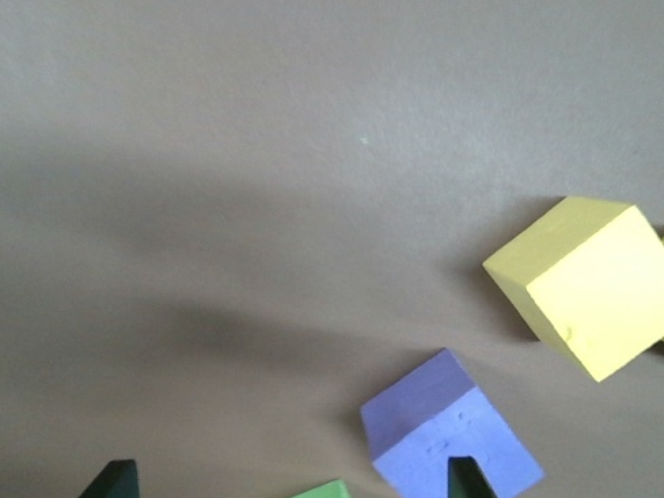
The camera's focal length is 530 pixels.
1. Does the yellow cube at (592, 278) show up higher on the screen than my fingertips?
Yes.
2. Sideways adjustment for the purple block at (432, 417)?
Right: 2.3 in.
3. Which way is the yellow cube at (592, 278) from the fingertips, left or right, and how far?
Right: 5.0 in.
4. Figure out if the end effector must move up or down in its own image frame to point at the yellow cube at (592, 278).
Up.
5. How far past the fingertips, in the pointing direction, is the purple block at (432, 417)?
3.0 in.
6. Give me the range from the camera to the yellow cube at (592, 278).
9.0 in.
